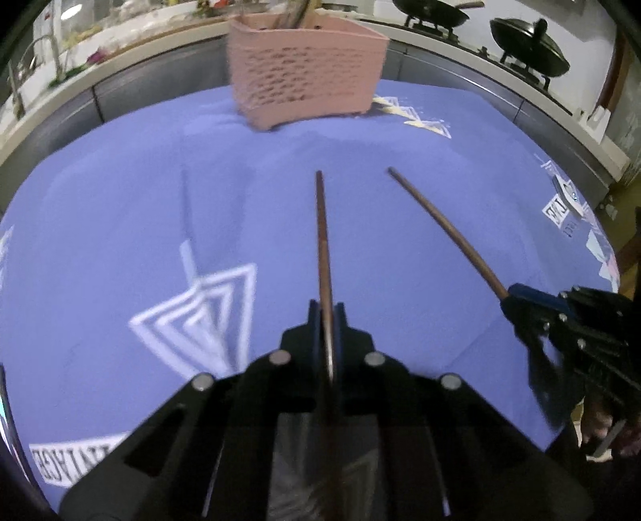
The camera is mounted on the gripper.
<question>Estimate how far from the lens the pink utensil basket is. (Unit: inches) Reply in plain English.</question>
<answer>7.2 in, roughly.</answer>
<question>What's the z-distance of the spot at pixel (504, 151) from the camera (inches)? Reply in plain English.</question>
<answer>It's 11.5 in away.</answer>
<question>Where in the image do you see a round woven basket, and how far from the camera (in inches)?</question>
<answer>I can't find the round woven basket in this picture.</answer>
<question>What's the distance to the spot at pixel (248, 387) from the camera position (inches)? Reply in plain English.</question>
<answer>2.5 in.</answer>
